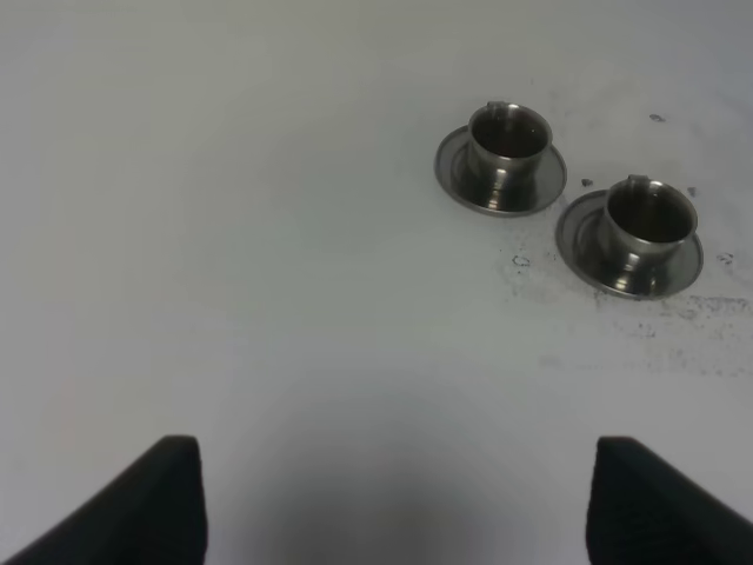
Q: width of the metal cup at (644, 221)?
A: 61 mm
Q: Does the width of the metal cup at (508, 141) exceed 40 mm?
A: Yep
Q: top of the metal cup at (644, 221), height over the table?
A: 42 mm
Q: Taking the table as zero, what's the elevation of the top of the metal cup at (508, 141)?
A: 41 mm
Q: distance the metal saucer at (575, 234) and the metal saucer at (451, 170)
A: 100 mm
